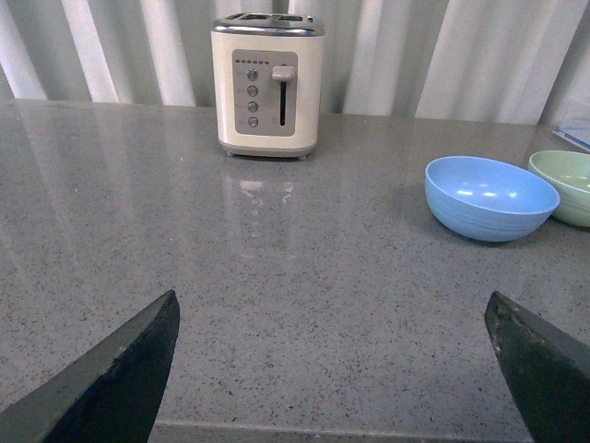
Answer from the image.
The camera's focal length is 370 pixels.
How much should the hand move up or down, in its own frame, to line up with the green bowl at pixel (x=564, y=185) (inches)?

Down 3.4 inches

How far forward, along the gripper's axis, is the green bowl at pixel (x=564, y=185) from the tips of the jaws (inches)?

11.0 inches

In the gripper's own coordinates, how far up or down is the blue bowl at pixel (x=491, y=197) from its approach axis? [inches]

Down 4.5 inches

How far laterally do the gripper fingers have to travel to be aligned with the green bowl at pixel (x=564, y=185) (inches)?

Right 10.9 inches

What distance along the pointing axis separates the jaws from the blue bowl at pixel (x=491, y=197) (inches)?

12.3 inches

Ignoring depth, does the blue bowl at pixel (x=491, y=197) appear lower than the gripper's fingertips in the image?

No

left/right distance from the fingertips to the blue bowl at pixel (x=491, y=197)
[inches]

Right 8.8 inches

